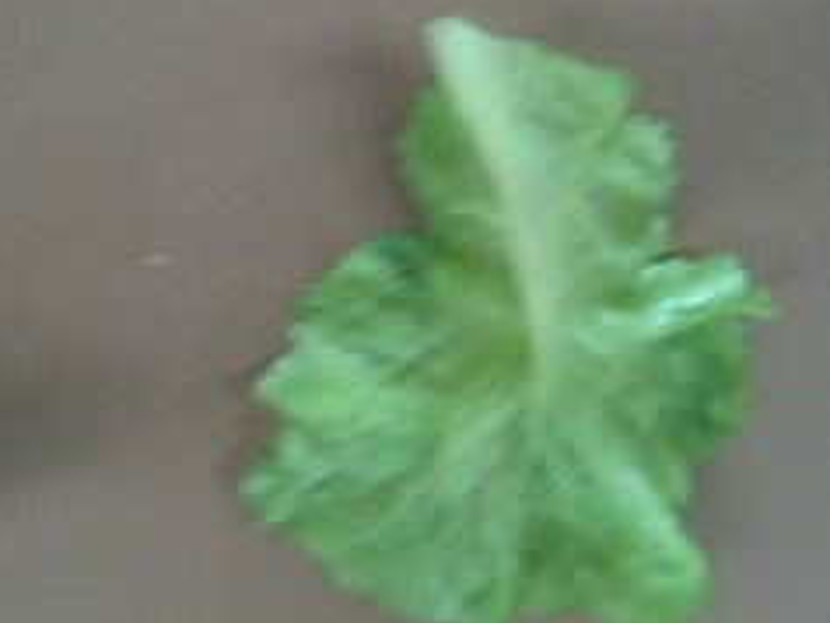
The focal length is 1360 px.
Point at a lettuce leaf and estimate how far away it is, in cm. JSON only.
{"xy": [499, 393], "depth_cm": 29.4}
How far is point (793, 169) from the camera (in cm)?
30.2
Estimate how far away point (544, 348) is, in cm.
28.4
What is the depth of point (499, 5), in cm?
28.1
